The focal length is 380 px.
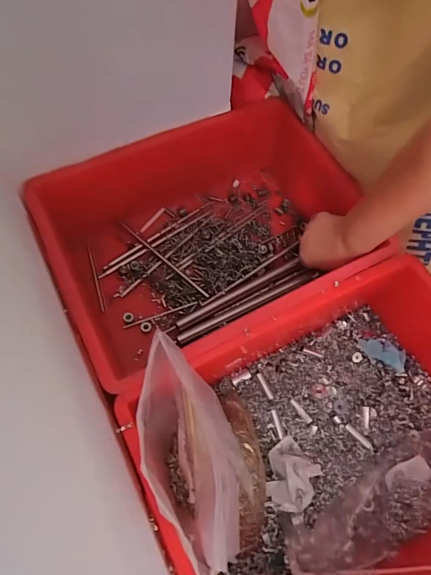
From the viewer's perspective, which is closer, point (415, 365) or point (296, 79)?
point (296, 79)

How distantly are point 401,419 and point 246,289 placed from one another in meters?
0.274

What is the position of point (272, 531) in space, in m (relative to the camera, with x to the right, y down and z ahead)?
(0.068, 0.290, 0.450)

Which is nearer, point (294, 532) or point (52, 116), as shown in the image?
point (294, 532)

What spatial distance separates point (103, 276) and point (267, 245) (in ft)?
0.864

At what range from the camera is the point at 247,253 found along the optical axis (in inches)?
23.53

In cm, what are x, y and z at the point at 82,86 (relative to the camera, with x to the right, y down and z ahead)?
(-18.9, -28.6, 54.0)

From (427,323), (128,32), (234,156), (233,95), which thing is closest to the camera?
(128,32)

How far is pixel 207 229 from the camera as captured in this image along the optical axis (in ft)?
2.041

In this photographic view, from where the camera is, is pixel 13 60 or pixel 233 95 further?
pixel 233 95

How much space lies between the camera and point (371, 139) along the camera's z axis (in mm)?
454

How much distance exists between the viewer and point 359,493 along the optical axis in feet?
1.511

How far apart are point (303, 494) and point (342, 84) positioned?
485 millimetres

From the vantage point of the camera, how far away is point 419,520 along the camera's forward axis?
1.468ft

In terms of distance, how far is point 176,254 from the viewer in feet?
1.984

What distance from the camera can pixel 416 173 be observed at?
1.139 ft

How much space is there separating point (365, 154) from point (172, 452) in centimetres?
42.4

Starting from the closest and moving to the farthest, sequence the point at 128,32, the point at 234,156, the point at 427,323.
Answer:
the point at 128,32 → the point at 427,323 → the point at 234,156

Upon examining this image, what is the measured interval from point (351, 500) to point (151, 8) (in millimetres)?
595

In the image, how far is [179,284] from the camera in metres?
0.584

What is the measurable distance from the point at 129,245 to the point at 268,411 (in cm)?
32.7

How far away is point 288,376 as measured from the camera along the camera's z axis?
0.521m

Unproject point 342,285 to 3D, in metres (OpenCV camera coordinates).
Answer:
(0.152, -0.003, 0.455)
